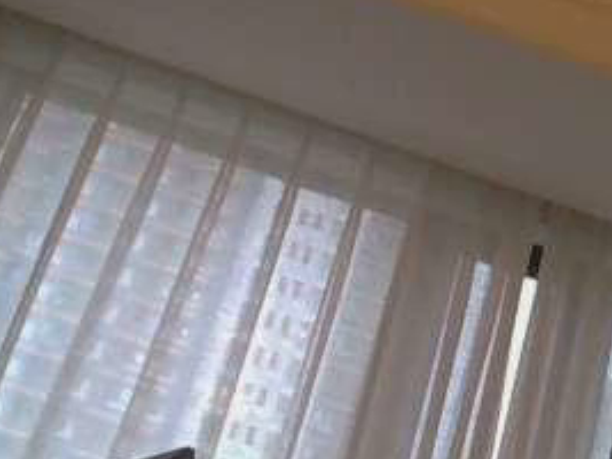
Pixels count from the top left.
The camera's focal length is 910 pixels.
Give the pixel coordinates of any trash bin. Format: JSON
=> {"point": null}
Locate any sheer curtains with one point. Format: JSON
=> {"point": [310, 361]}
